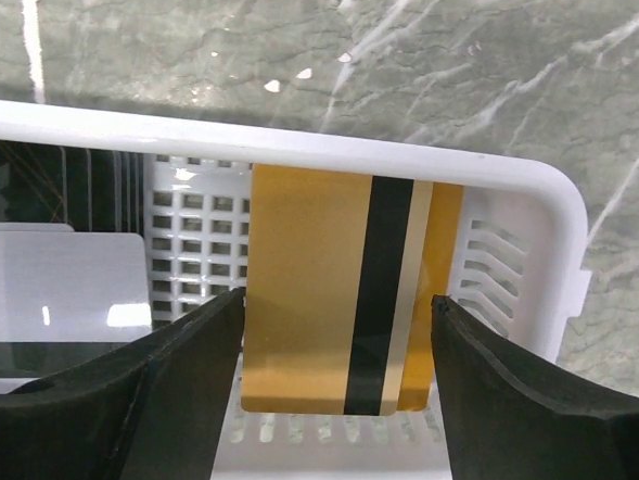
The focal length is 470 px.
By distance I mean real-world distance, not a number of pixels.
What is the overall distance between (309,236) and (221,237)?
0.040 metres

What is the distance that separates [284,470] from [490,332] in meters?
0.080

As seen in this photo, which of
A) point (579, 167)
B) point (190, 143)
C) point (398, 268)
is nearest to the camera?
point (190, 143)

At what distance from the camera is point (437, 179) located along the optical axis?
120 mm

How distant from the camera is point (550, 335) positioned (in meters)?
0.132

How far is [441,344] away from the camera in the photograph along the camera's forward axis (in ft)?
0.410

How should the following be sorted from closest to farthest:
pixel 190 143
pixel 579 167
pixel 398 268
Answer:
pixel 190 143, pixel 398 268, pixel 579 167

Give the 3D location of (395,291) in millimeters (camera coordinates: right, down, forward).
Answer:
(23, 16, 141)

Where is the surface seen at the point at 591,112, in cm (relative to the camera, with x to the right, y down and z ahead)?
(9.3, -4.4, 15.4)

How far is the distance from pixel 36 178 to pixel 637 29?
193 millimetres

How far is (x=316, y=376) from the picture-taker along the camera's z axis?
14.8cm

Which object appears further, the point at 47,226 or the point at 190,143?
the point at 47,226

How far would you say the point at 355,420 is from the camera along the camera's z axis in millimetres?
162

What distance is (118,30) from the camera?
143 millimetres

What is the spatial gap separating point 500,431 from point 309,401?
0.085 m

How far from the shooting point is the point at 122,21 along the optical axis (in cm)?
14.3

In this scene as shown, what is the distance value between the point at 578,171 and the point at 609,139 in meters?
0.015

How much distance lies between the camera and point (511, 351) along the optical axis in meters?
0.092

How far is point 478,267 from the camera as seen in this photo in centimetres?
16.7

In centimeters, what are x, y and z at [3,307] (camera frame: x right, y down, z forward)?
(-9.6, 2.1, 14.9)

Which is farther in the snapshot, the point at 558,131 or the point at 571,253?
the point at 558,131

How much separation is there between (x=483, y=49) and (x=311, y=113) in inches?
2.31
